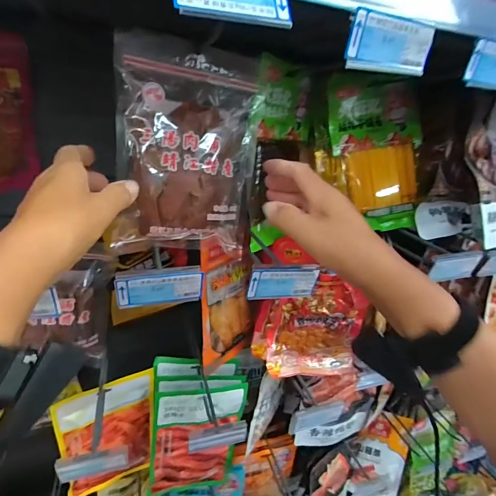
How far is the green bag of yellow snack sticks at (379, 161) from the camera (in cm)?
55.7
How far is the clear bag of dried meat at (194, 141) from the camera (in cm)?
40.6
